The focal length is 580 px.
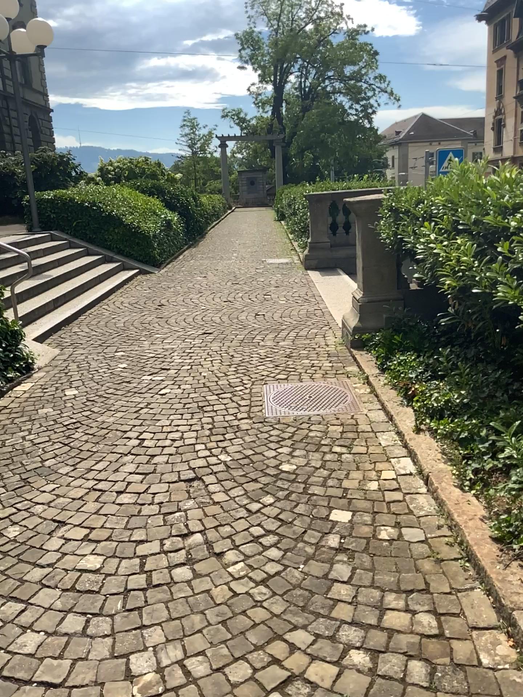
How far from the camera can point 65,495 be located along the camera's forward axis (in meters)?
3.06

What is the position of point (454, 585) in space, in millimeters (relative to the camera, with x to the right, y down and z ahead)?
(747, 939, 2223)

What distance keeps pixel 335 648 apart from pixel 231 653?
0.35m

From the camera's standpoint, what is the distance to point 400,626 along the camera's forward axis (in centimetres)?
205

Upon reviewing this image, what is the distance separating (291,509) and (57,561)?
1100mm

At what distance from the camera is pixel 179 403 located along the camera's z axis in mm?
4457

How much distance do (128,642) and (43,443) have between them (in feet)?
6.60

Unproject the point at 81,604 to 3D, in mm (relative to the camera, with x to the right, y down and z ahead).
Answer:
(-689, 1017, 2232)

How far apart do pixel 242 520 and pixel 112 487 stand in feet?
2.63

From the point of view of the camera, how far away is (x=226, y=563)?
244 centimetres

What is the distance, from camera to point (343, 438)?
3.64 metres

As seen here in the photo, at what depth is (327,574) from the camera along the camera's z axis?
2.35 m

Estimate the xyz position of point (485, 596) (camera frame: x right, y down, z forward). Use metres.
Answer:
(0.83, 0.94, 2.13)

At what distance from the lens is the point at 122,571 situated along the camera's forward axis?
242 centimetres

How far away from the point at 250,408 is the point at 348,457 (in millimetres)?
1059

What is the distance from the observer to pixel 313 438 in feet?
12.0

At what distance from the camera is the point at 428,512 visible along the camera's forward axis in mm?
2740
